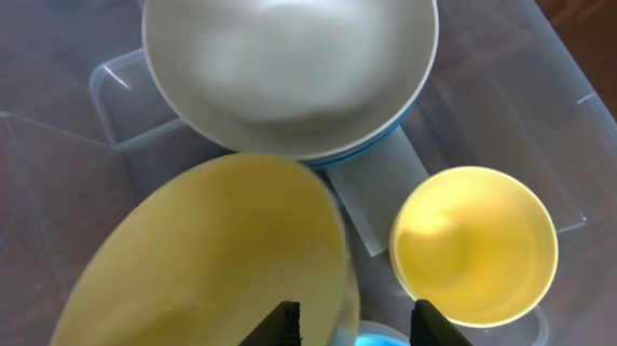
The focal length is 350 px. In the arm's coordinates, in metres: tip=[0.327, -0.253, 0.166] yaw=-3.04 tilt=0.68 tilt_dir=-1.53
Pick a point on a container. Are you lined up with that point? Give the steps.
Container: pixel (509, 114)
Going straight down, the gripper lands at: (335, 291)
Offset right in the image ≈ 0.143 m
Offset up in the image ≈ 0.143 m
Image right, in the arm's axes = (cos(yaw), sin(yaw)) = (cos(-3.04), sin(-3.04)) = (-0.995, -0.101)
Image up, in the arm's axes = (-sin(yaw), cos(yaw)) = (0.101, -0.995)
Move = offset right × image right + offset up × image up = 0.143 × (-0.995, -0.101) + 0.143 × (0.101, -0.995) = (-0.128, -0.157) m
Target = tip + move = (0.327, -0.253) + (-0.128, -0.157) = (0.199, -0.410) m
Length of the move = √((-0.128)² + (-0.157)²) = 0.203 m
Lined up (within 0.02 m)? 0.203 ≥ 0.02, so no
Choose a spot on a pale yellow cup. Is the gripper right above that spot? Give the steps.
Pale yellow cup: pixel (476, 246)
Going straight down, the gripper lands at: (335, 291)
Offset right in the image ≈ 0.093 m
Offset up in the image ≈ 0.031 m
Image right, in the arm's axes = (cos(yaw), sin(yaw)) = (cos(-3.04), sin(-3.04)) = (-0.995, -0.101)
Image up, in the arm's axes = (-sin(yaw), cos(yaw)) = (0.101, -0.995)
Move = offset right × image right + offset up × image up = 0.093 × (-0.995, -0.101) + 0.031 × (0.101, -0.995) = (-0.089, -0.040) m
Target = tip + move = (0.327, -0.253) + (-0.089, -0.040) = (0.238, -0.293) m
Length of the move = √((-0.089)² + (-0.040)²) = 0.098 m
Lined up (within 0.02 m)? 0.098 ≥ 0.02, so no
